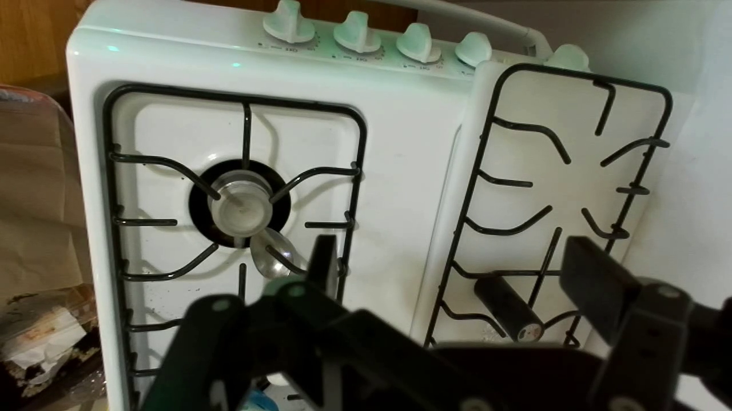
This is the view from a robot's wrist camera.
Prompt: What is the distance between the camera and the stove seen at (401, 200) in meters? Number only.
Response: 0.461

Prompt: Does the spot at (411, 244) appear closer to the camera than the burner seen at (240, 209) in this picture?
Response: No

Prompt: What's the range from the camera to the shiny metal spoon seen at (263, 260) in meters? Number only.
Response: 0.441

